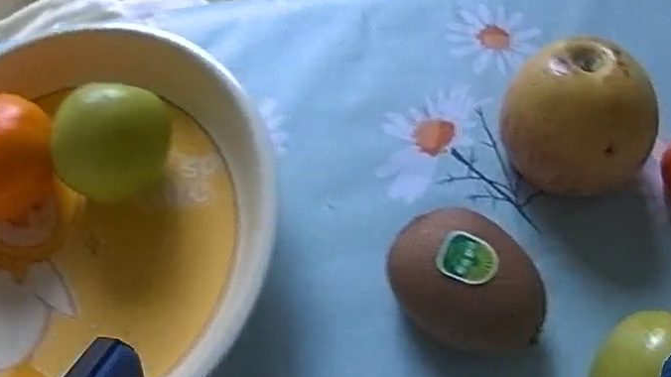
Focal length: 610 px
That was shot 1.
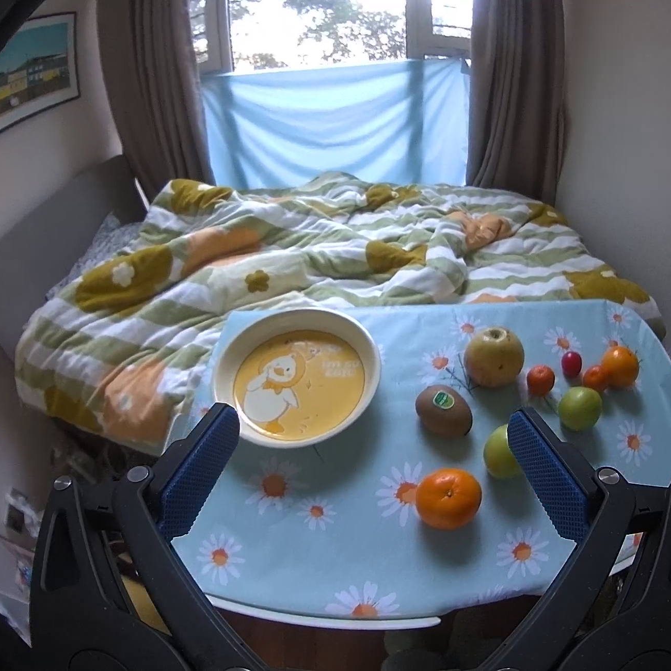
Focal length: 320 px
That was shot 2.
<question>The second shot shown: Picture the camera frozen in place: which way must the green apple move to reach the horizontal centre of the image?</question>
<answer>left</answer>
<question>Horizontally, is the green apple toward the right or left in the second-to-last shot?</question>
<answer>left</answer>
